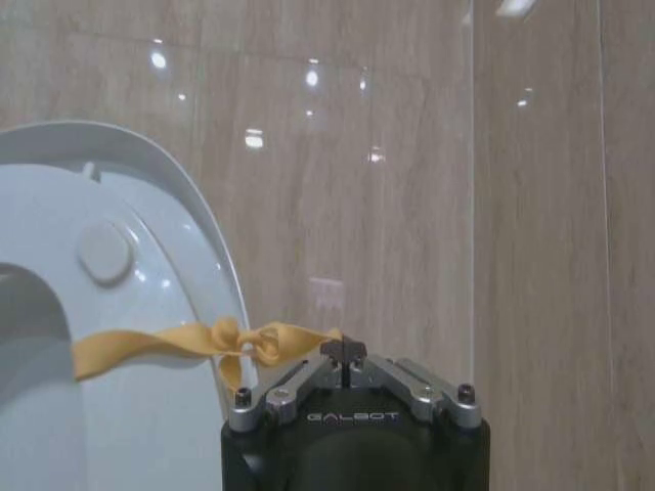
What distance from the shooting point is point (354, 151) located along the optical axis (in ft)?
2.055

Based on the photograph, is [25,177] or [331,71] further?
[331,71]

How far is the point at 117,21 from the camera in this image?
0.618 m

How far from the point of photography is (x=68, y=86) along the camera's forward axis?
599 millimetres

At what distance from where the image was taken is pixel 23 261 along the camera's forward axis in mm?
244

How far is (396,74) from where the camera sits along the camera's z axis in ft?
2.138

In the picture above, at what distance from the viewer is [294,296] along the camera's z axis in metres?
0.579

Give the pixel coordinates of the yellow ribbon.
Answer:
(195, 343)

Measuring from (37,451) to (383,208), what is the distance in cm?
52.0

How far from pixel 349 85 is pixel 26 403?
0.579 meters

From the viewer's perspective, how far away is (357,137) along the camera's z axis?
0.631 metres

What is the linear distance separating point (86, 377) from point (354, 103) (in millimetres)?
544

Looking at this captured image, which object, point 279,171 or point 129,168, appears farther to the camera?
point 279,171

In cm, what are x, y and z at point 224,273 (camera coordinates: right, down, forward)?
(-8.4, 1.4, 26.4)

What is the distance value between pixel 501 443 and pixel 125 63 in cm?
80.8

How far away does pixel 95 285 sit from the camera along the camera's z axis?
9.50 inches

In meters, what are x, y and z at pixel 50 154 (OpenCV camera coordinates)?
(-0.273, -0.070, 0.319)
